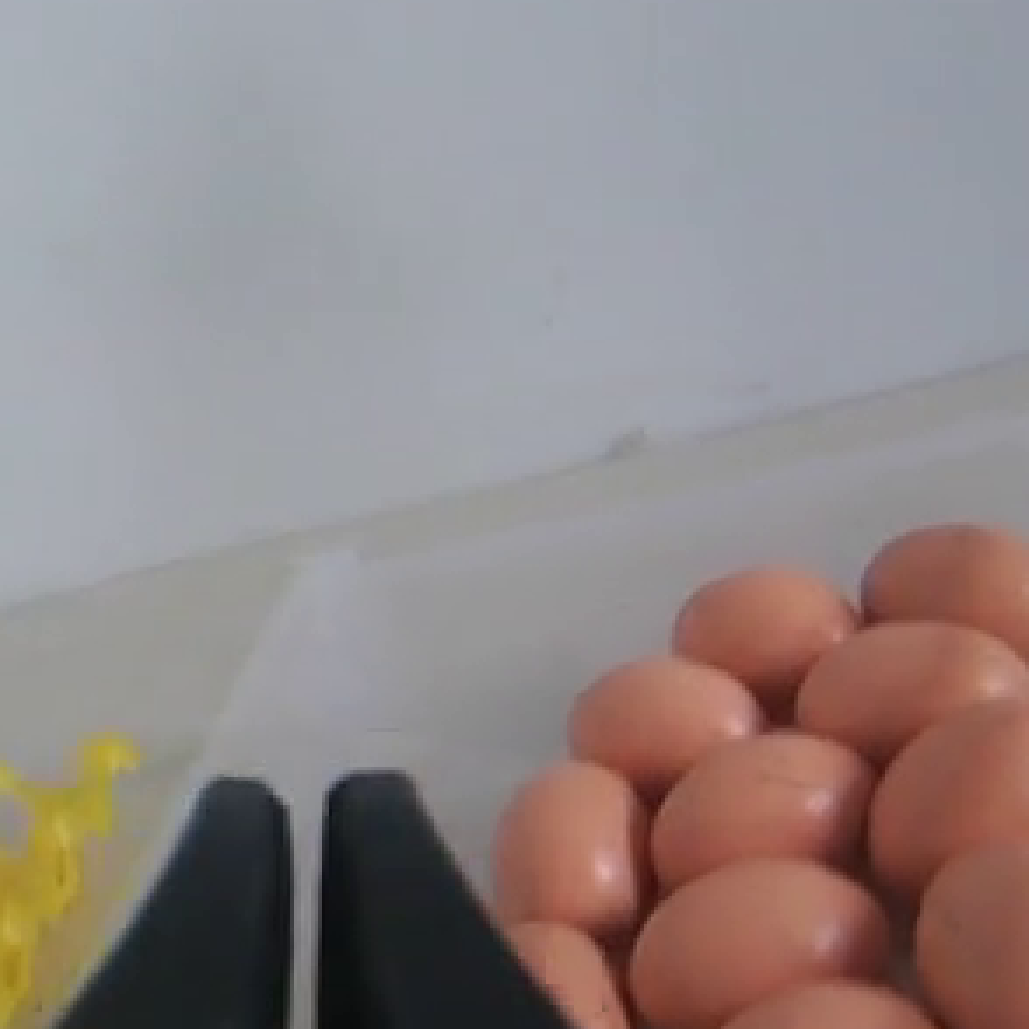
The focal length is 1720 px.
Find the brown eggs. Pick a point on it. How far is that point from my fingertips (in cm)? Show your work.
Where the fingertips would meet: pixel (309, 894), depth ≈ 12.0 cm
Brown eggs: pixel (778, 876), depth ≈ 39.6 cm
Forward = object depth - fingertip depth = 39.6 - 12.0 = 27.6 cm
Right of the fingertips ≈ 10.6 cm
Down from the fingertips ≈ 6.9 cm
Straight-line distance = sqrt(forward^2 + right^2 + down^2) = sqrt(27.6^2 + 10.6^2 + 6.9^2) = 30.4 cm
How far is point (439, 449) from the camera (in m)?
0.75
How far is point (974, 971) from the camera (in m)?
0.35
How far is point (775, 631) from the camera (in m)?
0.48
